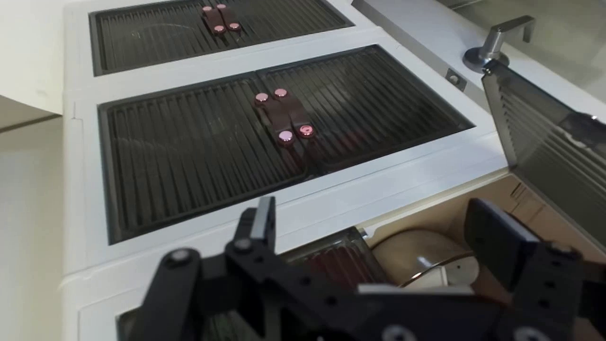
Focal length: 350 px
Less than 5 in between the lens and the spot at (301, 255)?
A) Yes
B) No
B
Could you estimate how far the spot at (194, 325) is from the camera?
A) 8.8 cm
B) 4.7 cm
A
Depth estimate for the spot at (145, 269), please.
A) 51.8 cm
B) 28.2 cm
B
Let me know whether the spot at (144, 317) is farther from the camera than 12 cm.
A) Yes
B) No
B
